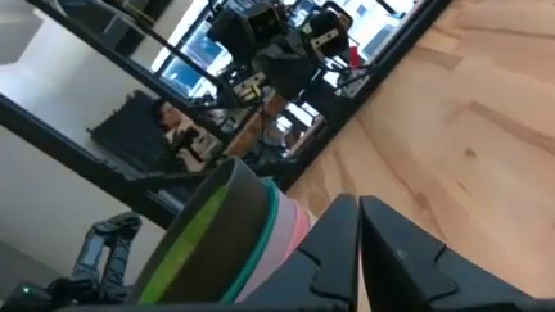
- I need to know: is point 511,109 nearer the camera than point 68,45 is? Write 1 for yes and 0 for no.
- 1
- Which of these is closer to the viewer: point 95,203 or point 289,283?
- Point 289,283
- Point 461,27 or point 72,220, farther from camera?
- Point 72,220
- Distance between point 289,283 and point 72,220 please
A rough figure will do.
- About 4.6 m
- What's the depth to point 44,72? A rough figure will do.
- About 4.3 m
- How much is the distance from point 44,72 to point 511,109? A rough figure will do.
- About 4.7 m
